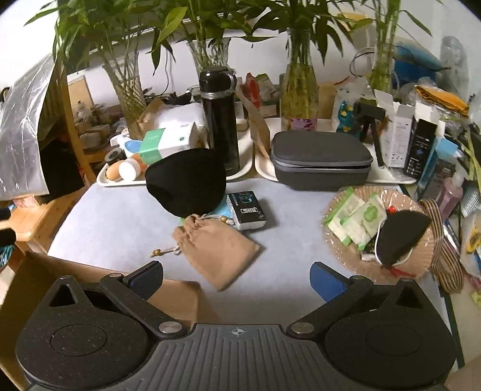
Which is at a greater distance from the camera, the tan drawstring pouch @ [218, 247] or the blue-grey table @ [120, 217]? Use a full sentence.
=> Of the tan drawstring pouch @ [218, 247] and the blue-grey table @ [120, 217], the camera is farther from the blue-grey table.
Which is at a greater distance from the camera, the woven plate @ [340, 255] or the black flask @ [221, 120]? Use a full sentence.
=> Of the woven plate @ [340, 255] and the black flask @ [221, 120], the camera is farther from the black flask.
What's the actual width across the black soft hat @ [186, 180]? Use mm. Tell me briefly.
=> The black soft hat @ [186, 180] is roughly 142 mm across.
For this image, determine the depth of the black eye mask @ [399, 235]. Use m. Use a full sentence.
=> In this image, the depth of the black eye mask @ [399, 235] is roughly 0.297 m.
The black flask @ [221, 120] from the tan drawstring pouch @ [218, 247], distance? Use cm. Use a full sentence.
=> The direct distance between the black flask @ [221, 120] and the tan drawstring pouch @ [218, 247] works out to 24.0 cm.
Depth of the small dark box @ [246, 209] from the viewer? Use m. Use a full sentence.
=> The z-distance from the camera to the small dark box @ [246, 209] is 0.380 m.
